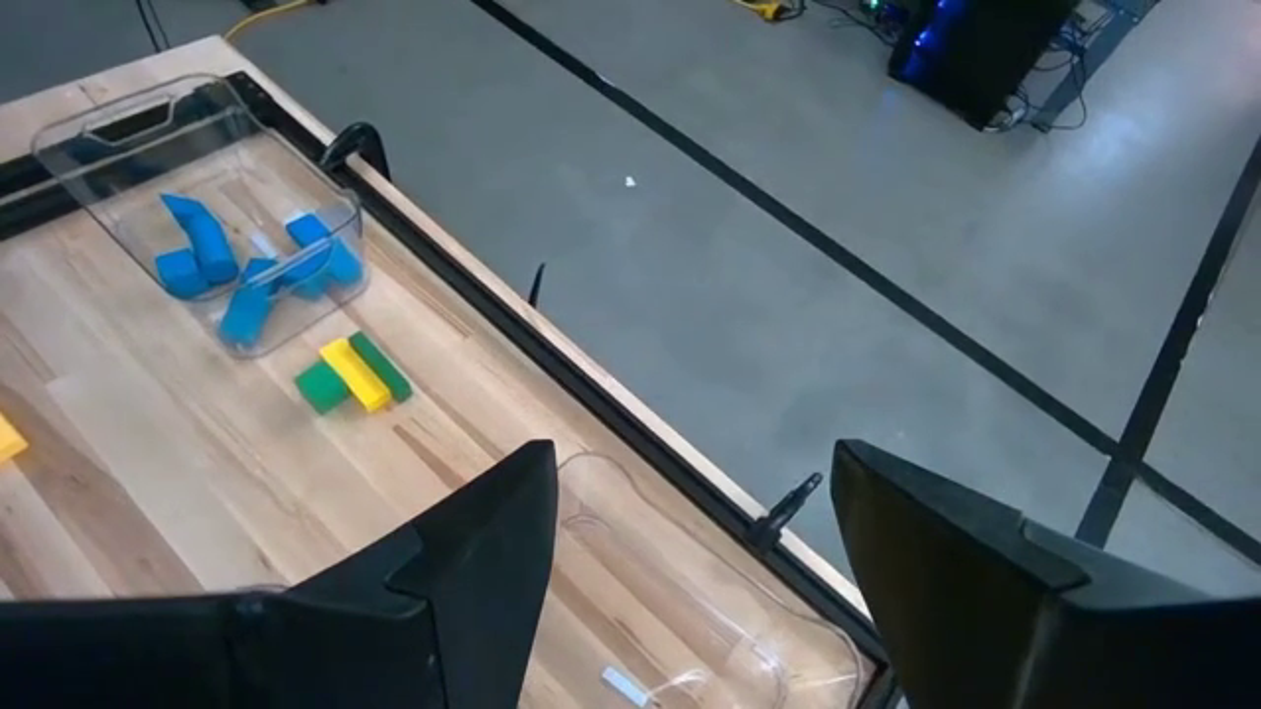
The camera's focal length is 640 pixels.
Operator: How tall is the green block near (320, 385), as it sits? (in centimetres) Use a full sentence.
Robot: In this pose, the height of the green block near (320, 385) is 2.7cm.
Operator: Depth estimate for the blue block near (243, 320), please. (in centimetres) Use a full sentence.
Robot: Measured from the camera, the blue block near (243, 320) is 58.4cm away.
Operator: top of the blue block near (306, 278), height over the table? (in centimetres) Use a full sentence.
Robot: Measured up from the table, the highest point of the blue block near (306, 278) is at 2.7cm.
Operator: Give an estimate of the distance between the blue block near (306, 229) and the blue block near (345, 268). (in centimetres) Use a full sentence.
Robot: Measured in 3D, the distance from the blue block near (306, 229) to the blue block near (345, 268) is 7.0cm.
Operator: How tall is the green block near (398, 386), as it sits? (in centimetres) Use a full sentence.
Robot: As it sits, the green block near (398, 386) is 1.9cm tall.
